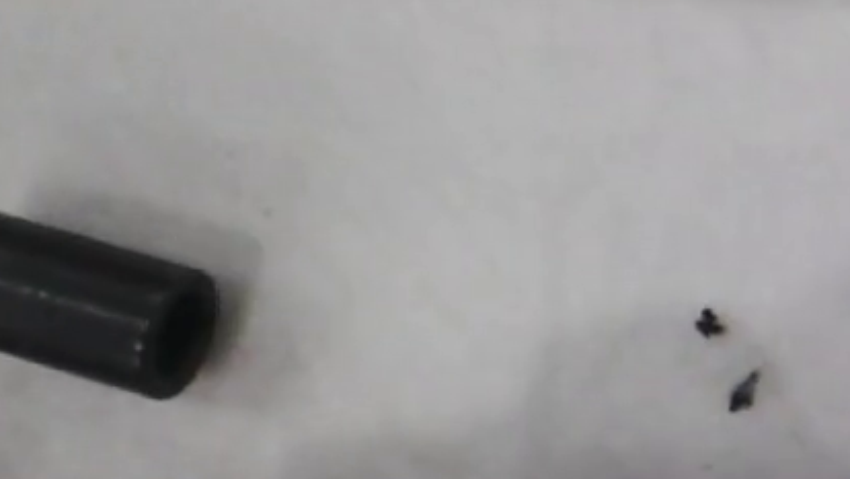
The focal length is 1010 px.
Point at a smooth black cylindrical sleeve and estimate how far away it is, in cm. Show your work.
Pixel: (70, 303)
Opposite edges: (43, 362), (81, 234)
Size in the image = sqrt((81 - 43)^2 + (362 - 234)^2) = 134 px
Physical size: about 1.7 cm
Distance from the camera = focal length * physical size / size in the image = 1010 * 1.7 / 134 = 12.8 cm
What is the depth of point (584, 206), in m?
0.128
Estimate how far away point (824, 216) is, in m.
0.123
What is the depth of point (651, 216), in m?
0.126
